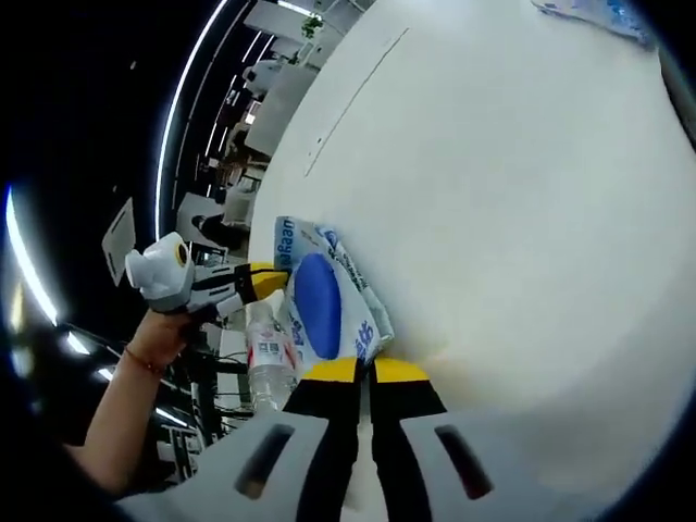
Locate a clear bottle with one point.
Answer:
(261, 353)

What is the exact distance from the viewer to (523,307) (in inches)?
2.96

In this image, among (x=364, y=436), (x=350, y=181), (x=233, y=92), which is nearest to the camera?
(x=364, y=436)

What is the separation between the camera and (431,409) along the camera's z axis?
63 millimetres

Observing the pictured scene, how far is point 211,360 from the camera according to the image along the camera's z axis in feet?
1.67

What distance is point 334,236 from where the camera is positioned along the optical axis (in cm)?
19.8

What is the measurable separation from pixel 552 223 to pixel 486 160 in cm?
5.0

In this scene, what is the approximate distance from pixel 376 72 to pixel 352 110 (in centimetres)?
6.6

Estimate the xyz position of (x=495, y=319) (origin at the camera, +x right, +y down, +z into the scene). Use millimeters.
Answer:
(59, 28, 85)

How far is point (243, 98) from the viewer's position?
2.29m

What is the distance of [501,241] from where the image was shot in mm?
90

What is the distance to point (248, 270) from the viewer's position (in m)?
0.25

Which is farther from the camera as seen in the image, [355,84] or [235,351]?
[235,351]

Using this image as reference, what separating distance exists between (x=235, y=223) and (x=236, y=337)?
1754 mm

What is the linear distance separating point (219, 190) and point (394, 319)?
3.26 metres

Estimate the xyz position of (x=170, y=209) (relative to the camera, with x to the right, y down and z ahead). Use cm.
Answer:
(-480.0, -112.4, 423.3)

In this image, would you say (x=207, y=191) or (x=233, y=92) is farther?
(x=207, y=191)

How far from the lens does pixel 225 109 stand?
2.30m
